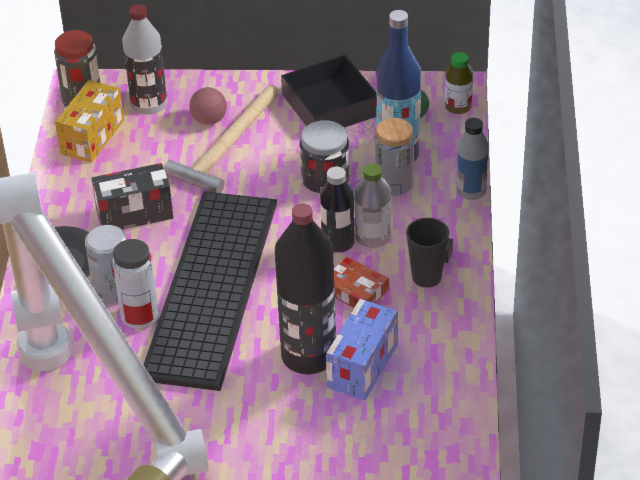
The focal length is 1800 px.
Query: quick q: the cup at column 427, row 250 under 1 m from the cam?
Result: No.
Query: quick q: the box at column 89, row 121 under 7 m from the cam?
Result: Yes.
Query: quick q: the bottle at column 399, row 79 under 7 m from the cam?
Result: Yes.
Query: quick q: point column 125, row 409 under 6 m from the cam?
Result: Yes.
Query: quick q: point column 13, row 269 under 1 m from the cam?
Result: No.
